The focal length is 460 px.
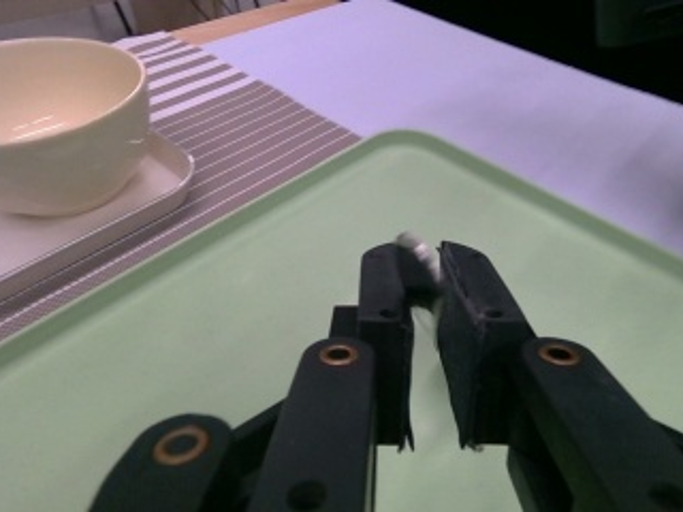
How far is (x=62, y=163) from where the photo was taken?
0.775 ft

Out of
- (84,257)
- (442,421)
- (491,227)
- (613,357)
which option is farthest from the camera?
(491,227)

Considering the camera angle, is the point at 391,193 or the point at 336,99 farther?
the point at 336,99

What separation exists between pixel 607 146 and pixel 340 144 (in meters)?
0.215

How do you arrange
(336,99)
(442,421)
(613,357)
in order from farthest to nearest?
(336,99) > (613,357) > (442,421)

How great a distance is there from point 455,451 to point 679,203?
0.831 feet

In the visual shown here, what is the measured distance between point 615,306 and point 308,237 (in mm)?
176

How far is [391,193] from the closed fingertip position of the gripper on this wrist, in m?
0.200

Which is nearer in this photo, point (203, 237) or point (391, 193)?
point (203, 237)

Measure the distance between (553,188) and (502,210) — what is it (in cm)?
5.2

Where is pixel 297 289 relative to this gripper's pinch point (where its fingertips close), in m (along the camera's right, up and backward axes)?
(-0.040, -0.010, -0.134)

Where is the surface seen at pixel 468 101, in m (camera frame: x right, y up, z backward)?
(0.113, 0.137, -0.404)

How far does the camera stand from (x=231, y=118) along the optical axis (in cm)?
36.9

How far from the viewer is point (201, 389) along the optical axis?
0.207 m

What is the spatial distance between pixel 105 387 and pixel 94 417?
0.52 inches

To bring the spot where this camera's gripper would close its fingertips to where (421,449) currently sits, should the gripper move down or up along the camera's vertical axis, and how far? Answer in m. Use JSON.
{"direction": "down", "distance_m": 0.072}

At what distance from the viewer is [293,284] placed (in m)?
0.249

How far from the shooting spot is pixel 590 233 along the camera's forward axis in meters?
0.278

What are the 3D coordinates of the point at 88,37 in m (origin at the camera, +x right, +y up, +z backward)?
(-0.987, 0.857, -1.872)

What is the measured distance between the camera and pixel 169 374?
0.211 meters

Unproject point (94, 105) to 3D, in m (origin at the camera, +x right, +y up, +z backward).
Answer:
(-0.159, 0.097, -0.309)

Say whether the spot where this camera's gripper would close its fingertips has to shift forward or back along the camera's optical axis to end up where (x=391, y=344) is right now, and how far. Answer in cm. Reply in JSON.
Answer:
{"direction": "back", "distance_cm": 3.5}

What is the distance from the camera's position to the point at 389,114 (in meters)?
0.383

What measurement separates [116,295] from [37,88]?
0.523ft

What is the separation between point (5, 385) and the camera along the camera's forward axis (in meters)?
0.206

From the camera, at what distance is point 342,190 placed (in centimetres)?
30.6

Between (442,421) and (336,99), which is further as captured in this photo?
(336,99)
